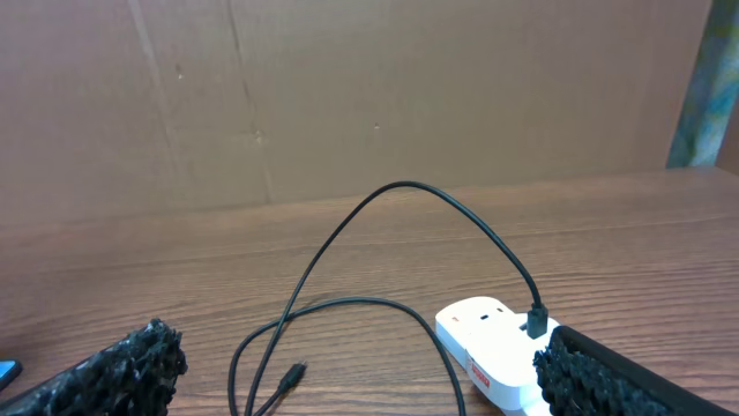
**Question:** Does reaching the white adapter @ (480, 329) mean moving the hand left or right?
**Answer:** Right

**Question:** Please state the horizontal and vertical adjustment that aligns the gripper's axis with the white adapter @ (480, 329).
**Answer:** Right 8.6 centimeters, down 13.3 centimeters

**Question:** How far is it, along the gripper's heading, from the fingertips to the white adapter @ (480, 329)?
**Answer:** 14.9 centimeters

